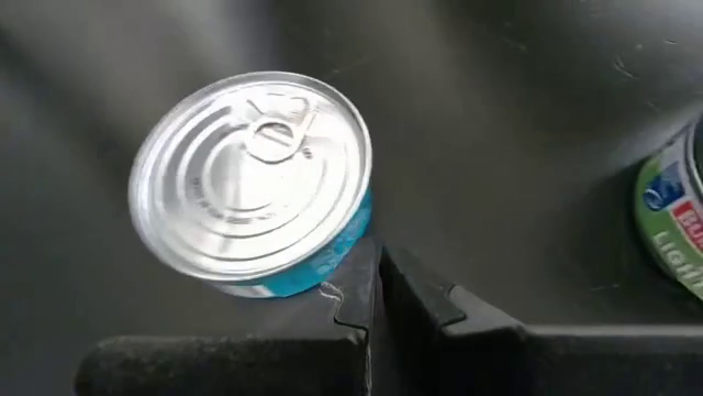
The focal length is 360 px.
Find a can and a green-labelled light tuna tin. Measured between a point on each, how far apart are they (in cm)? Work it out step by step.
Can: pixel (249, 194), depth ≈ 11.7 cm
Green-labelled light tuna tin: pixel (667, 193), depth ≈ 11.8 cm
Offset across the image ≈ 13.9 cm
Depth offset = 11.8 - 11.7 = 0.1 cm
Straight-line distance = sqrt(offset across the image^2 + depth offset^2) = sqrt(13.9^2 + 0.1^2) = 13.9 cm
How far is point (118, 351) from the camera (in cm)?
3.4
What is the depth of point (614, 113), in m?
0.16
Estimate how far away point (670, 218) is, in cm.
11.6
